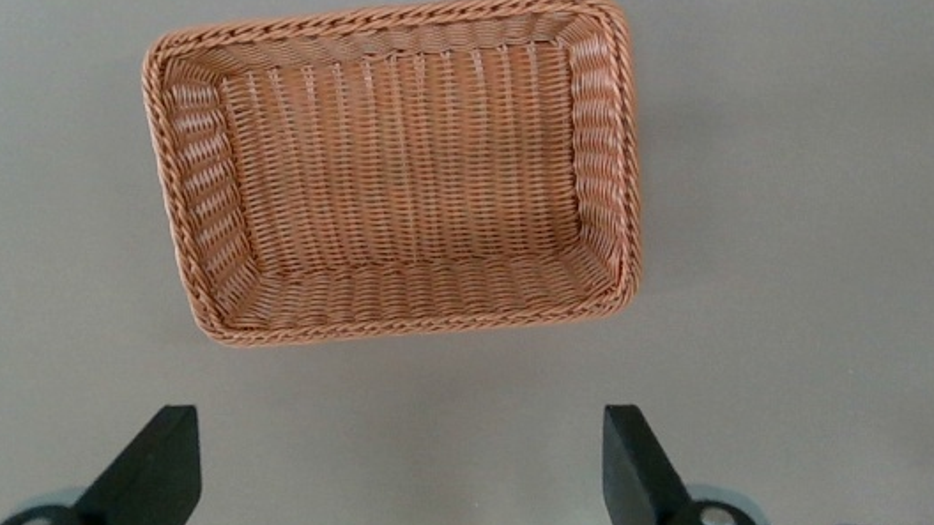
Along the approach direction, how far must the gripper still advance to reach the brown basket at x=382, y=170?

38.7 centimeters

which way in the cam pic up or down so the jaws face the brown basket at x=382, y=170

up

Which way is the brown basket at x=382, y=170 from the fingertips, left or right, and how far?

left by 4.1 centimeters

